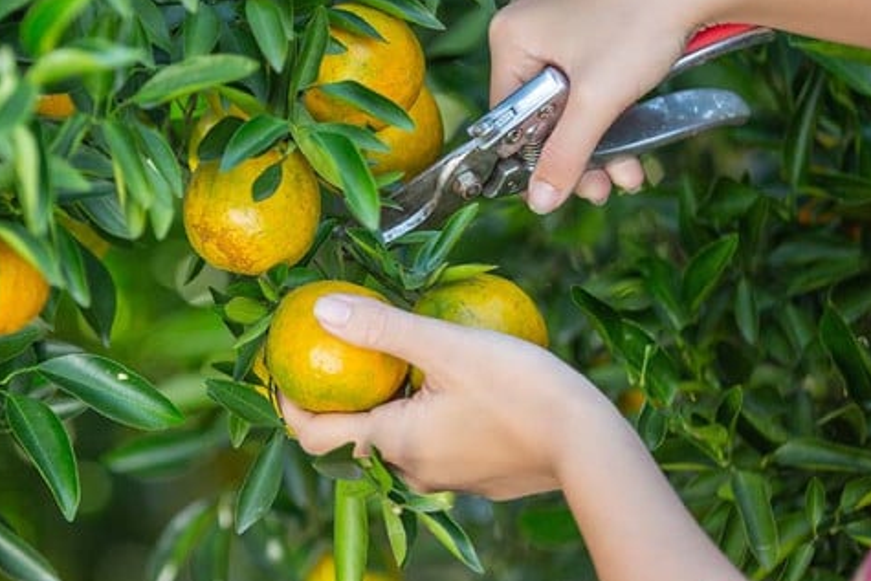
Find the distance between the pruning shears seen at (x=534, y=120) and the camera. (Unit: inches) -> ~50 in
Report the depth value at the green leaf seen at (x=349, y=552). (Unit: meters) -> ~1.26 m
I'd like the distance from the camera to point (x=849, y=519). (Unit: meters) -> ~1.41 m
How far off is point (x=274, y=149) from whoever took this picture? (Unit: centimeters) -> ~123 cm
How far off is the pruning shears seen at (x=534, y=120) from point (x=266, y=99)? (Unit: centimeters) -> ~13 cm
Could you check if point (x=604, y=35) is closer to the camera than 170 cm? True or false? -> true
